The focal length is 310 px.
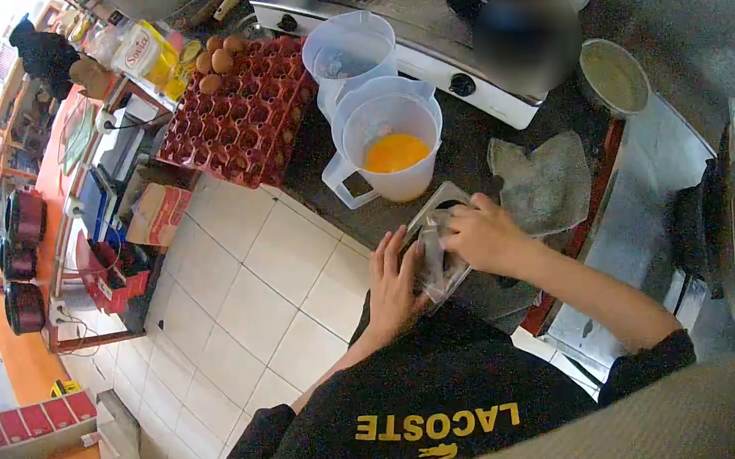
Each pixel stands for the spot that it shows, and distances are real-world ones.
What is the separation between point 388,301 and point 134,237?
155.9 centimetres

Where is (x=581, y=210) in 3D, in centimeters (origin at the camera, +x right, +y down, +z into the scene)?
(39.2, -3.2, 46.5)

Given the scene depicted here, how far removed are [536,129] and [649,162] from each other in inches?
12.92

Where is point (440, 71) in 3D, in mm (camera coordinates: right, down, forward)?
(125, -279, 482)

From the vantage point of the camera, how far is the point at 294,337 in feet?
4.84

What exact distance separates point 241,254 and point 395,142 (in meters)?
1.33

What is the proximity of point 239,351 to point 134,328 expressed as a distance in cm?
102.1

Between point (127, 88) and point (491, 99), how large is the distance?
2262 millimetres

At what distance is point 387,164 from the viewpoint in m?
0.56

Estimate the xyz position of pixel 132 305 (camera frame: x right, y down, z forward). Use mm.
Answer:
(-1577, 519, 1557)

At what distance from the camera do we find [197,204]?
1573 mm

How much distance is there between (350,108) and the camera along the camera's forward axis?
1.253 ft

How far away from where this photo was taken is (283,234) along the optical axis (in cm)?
155.5

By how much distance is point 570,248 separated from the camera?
476 millimetres

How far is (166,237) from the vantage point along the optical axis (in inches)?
59.87

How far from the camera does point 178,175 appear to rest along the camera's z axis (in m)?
1.42

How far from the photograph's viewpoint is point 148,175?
1275 millimetres
